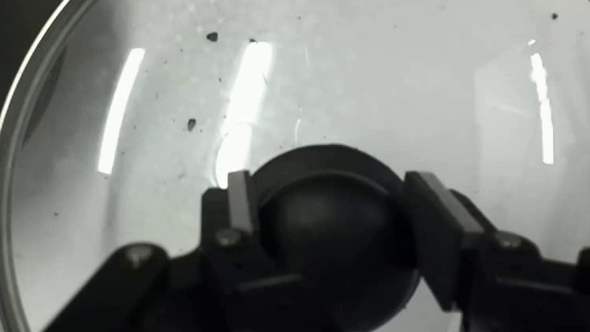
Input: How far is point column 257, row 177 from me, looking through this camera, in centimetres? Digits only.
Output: 18
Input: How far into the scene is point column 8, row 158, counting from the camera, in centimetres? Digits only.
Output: 21
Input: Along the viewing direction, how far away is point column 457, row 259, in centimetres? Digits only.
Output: 14
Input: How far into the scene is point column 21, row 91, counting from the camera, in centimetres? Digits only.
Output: 21
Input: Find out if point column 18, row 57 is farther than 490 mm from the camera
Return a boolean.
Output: False
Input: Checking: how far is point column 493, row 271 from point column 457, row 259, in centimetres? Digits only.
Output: 2
